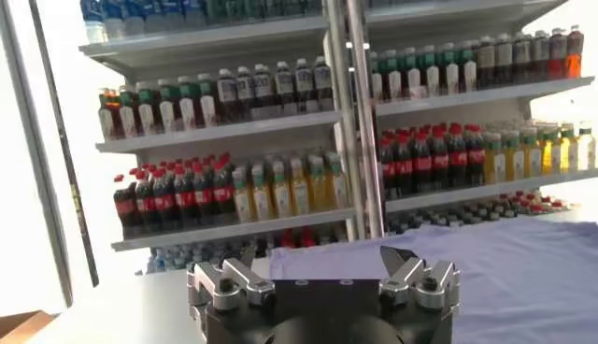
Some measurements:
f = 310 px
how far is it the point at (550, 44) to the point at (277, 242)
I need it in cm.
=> About 132.2 cm apart.
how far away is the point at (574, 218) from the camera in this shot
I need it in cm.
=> Around 59.8 cm.
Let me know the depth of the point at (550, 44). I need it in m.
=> Estimated at 1.167 m.
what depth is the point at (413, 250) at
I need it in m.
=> Close to 0.557 m.
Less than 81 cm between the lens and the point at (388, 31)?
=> No.
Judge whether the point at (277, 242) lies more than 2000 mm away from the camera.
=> No.
